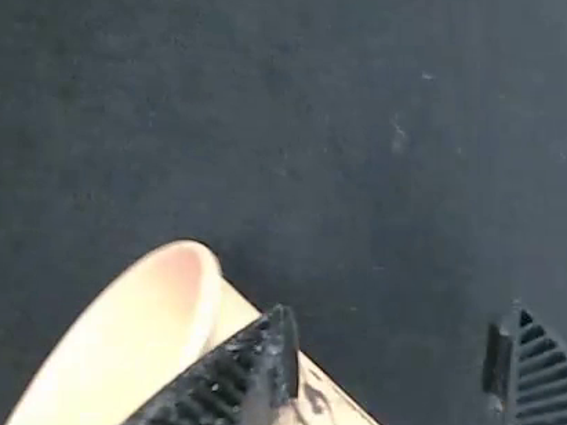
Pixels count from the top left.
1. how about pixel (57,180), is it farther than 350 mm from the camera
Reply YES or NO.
NO
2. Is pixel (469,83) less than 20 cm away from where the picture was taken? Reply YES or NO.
NO
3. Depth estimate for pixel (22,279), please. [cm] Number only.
18.4
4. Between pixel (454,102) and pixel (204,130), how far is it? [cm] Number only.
12.2
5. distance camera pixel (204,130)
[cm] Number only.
22.0
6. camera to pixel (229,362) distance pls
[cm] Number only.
11.8
